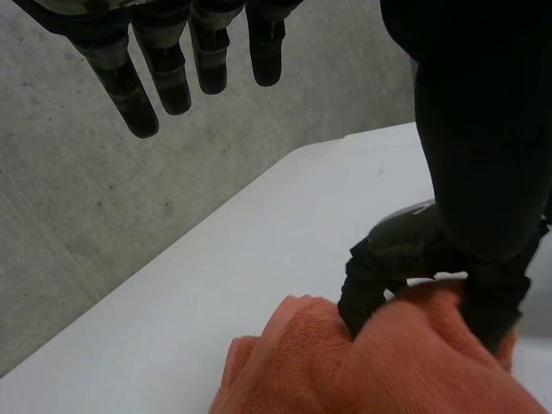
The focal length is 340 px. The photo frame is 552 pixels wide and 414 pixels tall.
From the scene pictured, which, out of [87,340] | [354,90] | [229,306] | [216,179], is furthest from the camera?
[354,90]

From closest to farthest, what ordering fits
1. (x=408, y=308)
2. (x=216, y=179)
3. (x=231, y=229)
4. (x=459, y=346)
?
1. (x=459, y=346)
2. (x=408, y=308)
3. (x=231, y=229)
4. (x=216, y=179)

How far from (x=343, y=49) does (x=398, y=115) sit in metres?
0.442

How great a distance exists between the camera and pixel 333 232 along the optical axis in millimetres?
483

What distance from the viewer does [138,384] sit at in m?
0.377

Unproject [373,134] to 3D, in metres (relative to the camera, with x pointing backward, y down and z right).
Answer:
(-0.793, -0.176, 0.225)

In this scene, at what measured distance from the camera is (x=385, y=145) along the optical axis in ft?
2.273

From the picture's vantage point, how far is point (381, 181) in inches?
21.98

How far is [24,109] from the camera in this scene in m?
0.559

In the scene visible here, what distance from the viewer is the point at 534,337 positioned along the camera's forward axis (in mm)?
240

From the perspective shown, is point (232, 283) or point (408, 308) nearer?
point (408, 308)

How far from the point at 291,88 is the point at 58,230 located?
0.713 m

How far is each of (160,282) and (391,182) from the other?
422mm

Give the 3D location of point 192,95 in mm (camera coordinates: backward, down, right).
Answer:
(-775, -263, -193)

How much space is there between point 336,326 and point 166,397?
0.208m

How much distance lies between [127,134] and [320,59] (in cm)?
69.5

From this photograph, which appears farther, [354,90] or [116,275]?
[354,90]

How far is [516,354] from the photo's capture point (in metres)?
0.237

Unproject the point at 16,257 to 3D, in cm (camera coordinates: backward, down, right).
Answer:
(-55.1, 7.8, -42.7)

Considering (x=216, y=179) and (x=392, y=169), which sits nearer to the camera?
(x=392, y=169)

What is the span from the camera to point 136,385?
1.233 ft

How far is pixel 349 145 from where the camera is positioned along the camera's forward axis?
0.796m

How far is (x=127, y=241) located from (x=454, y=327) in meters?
0.634
